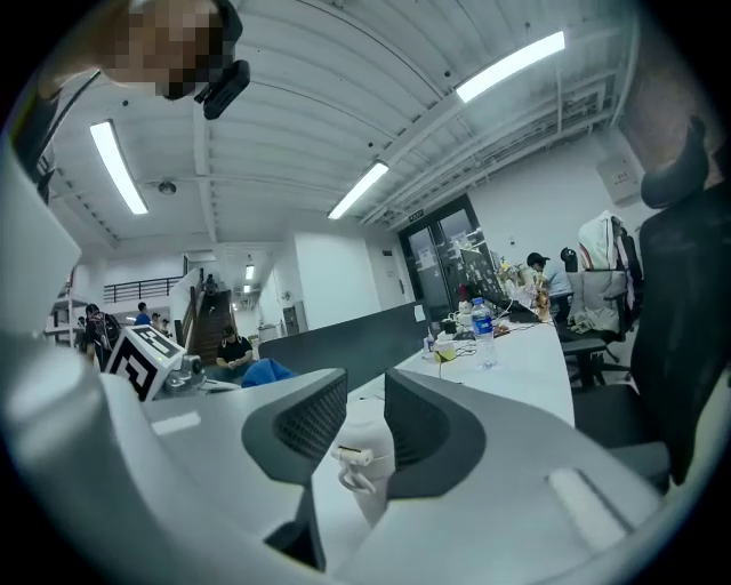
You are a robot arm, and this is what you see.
What's the depth of the spot at <514, 346> in this frame in centimetres? 53
What's the depth of the spot at <410, 256> in this frame in centimetres? 404
What's the depth of the spot at <348, 371> in this frame in centimetres? 54
What's the depth of the spot at <360, 131> in this frame in centimetres? 157
